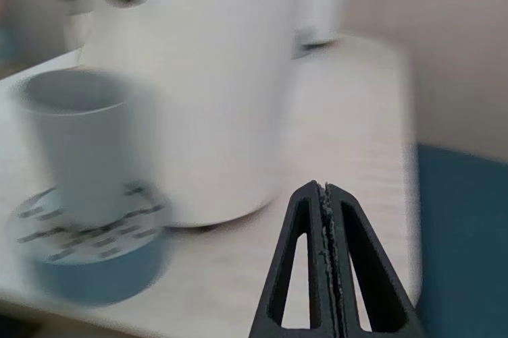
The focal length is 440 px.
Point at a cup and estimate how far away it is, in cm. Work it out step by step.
Location: (73, 102)
Edges: (64, 70), (120, 218)
Span in the image = √((120 − 64)² + (218 − 70)²) = 158 px
Physical span ≈ 12.5 cm
Distance = focal length × physical span / span in the image = 440 × 12.5 / 158 = 34.8 cm
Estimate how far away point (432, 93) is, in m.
1.327
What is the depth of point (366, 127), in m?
0.696
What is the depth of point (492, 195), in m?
1.181
